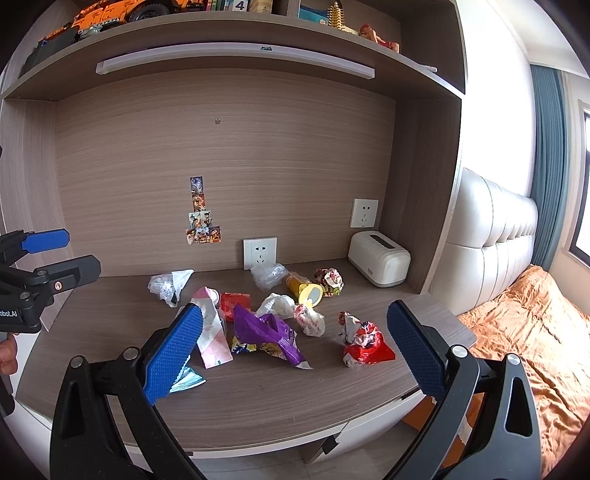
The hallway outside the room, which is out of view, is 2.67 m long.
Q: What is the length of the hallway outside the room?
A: The hallway is 2.67 m long.
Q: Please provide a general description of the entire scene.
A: A wood-grain desk with a built-in shelf above it holds a scattering of crumpled wrappers and packaging, along with a small white appliance. Black gripper jaws with blue pads are visible in the foreground. To the right, there is a bed with a white padded headboard and orange bedding, near a blue curtain.
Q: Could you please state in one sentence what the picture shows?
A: The picture shows black and blue gripper jaws in front of a desk littered with colourful crumpled wrappers, with a bed visible to the right.
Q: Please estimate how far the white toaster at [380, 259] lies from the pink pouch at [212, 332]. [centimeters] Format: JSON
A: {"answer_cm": 40.4}
